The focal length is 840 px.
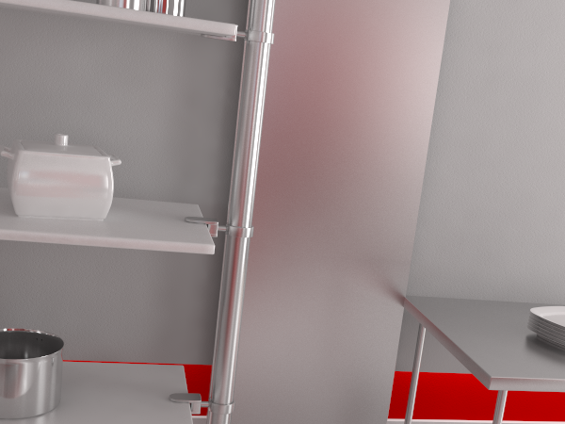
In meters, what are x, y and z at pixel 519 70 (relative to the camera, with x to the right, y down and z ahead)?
(0.76, -0.46, 2.66)

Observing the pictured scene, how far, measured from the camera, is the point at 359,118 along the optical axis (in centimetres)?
253

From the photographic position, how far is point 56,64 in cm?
243

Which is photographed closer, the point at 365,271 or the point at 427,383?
the point at 365,271

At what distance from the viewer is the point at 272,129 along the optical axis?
250cm

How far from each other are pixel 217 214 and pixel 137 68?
49 centimetres

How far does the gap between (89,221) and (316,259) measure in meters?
0.77

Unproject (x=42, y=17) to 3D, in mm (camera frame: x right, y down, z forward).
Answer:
(-655, -532, 2403)

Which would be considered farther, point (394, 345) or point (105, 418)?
point (394, 345)

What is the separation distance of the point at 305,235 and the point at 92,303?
676 millimetres

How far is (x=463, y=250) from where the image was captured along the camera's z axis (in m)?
2.75

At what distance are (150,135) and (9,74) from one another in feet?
1.34

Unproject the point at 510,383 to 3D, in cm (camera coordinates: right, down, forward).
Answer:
(57, 42, 201)

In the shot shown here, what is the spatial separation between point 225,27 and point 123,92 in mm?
650

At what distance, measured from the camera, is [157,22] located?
1.89 m

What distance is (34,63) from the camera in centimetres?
242

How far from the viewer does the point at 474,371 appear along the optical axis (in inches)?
82.6

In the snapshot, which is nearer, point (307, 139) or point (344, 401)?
point (307, 139)

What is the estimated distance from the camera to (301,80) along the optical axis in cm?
248

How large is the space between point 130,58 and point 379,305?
1062 mm

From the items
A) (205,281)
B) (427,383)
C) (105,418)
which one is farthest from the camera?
(427,383)

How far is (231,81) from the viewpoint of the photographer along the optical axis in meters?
2.52

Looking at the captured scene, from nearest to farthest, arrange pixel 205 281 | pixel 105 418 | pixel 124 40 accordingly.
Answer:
1. pixel 105 418
2. pixel 124 40
3. pixel 205 281
